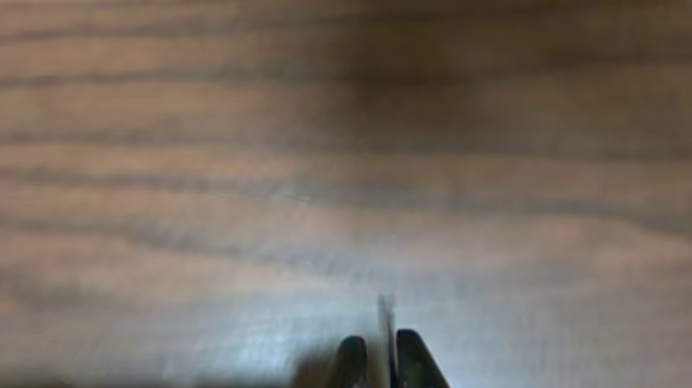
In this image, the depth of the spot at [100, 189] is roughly 16.6 cm.
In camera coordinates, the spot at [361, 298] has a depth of 16.2 cm.
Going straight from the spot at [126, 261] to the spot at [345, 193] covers 6.3 cm.
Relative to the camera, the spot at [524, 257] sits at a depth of 15.6 cm.
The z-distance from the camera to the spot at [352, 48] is 15.5 cm.
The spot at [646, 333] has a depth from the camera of 15.6 cm.
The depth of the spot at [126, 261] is 16.7 cm.
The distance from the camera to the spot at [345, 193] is 15.9 cm.
